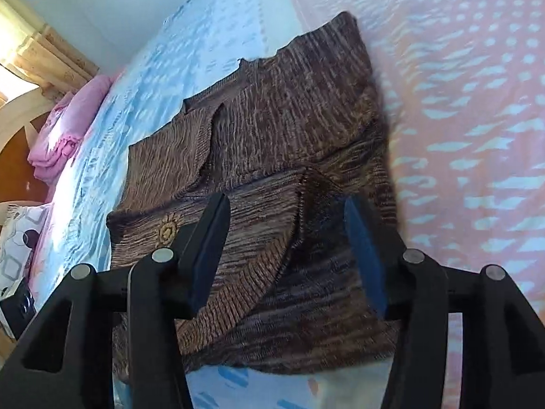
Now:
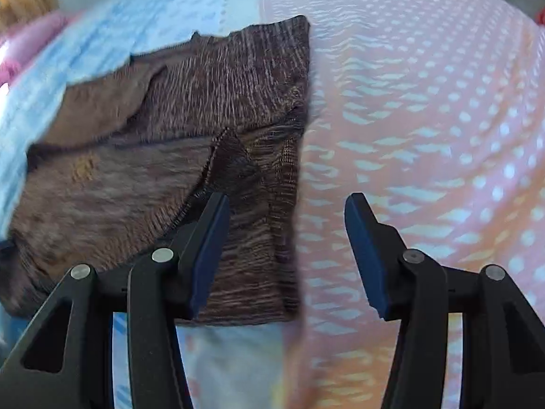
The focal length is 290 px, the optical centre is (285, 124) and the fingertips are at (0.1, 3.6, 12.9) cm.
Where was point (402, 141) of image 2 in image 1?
[493, 126]
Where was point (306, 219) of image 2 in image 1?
[414, 241]
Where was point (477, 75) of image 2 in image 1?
[543, 26]
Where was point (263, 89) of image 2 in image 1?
[331, 105]
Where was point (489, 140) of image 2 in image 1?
out of view
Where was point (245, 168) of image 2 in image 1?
[336, 200]
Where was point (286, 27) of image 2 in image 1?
[332, 29]
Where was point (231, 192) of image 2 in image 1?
[327, 228]
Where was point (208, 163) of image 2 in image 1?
[297, 204]
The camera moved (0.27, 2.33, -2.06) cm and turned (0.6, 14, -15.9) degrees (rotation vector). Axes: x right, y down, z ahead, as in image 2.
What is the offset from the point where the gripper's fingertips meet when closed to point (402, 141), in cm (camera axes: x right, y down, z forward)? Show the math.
Same point in image 1: (493, 126)
Lens distortion: too large to triangulate
Depth ~ 20.9 cm
Right of the camera ~ 8.9 cm
Down from the camera ~ 1.3 cm
Offset = (right, down, depth) - fingertips = (8.9, 1.3, 20.9) - (0.1, 3.6, 12.9) = (8.8, -2.3, 8.0) cm
Between the fingers? no
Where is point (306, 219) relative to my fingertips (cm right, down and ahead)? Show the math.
Same point in image 1: (414, 241)
Lens distortion: too large to triangulate
Depth ~ 18.8 cm
Right of the camera ~ 1.4 cm
Down from the camera ~ 6.4 cm
Offset = (right, down, depth) - fingertips = (1.4, 6.4, 18.8) - (0.1, 3.6, 12.9) = (1.3, 2.8, 5.9) cm
Between the fingers? no
